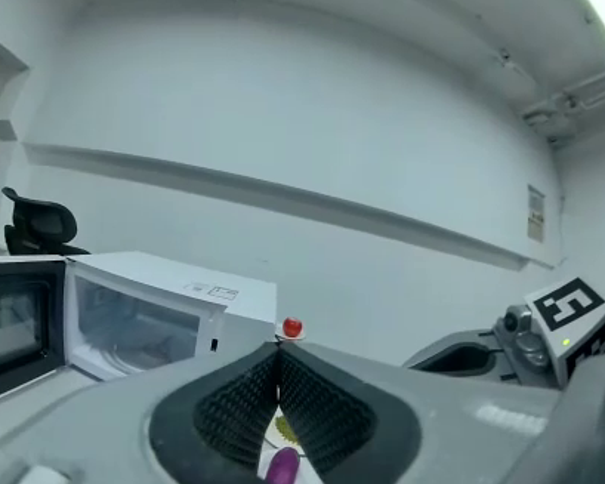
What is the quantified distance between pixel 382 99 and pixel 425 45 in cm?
89.7

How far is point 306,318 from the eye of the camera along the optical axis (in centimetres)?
148.3

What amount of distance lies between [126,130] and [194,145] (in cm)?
53.9

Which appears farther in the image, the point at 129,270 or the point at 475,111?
the point at 475,111

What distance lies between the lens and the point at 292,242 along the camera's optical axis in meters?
1.468

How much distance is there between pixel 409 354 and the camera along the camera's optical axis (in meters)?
1.620

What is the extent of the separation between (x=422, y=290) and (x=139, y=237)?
6.888 ft

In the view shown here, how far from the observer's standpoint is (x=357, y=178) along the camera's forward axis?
140.4cm

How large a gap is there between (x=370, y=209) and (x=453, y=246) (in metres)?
0.857

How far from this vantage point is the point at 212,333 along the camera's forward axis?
336 mm

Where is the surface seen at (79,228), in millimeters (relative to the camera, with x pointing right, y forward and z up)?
(-1664, 1208, 85)

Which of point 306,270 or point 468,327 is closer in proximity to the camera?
point 306,270

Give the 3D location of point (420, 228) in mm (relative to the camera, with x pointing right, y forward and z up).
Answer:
(897, 1607, 95)

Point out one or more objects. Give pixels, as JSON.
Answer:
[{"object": "eggplant", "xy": [281, 480]}]

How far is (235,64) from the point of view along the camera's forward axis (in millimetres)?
1258

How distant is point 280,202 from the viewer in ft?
4.769

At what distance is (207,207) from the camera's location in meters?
1.376

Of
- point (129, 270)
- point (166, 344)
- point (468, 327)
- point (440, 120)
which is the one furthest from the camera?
point (468, 327)
